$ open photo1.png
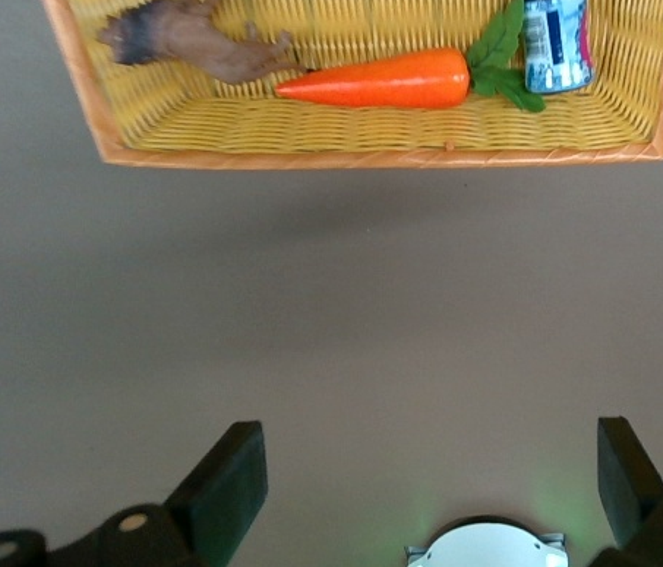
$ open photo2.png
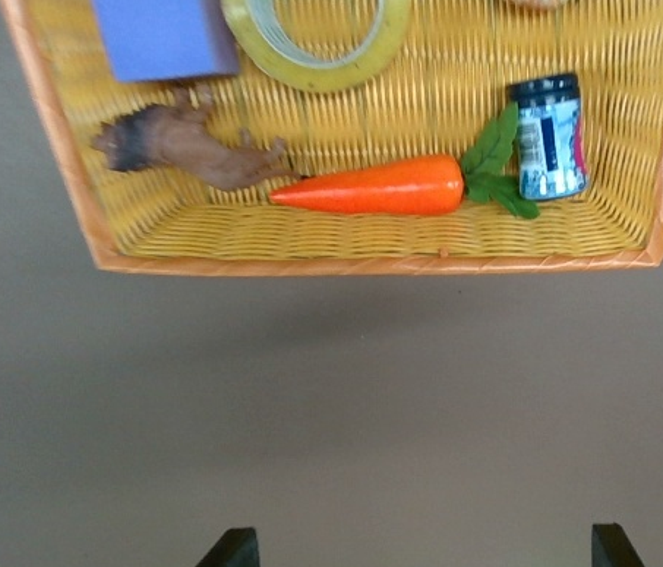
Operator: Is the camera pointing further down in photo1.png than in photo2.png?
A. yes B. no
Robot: A
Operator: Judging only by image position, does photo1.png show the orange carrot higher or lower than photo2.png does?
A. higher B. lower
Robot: A
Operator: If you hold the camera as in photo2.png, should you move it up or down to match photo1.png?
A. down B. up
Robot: A
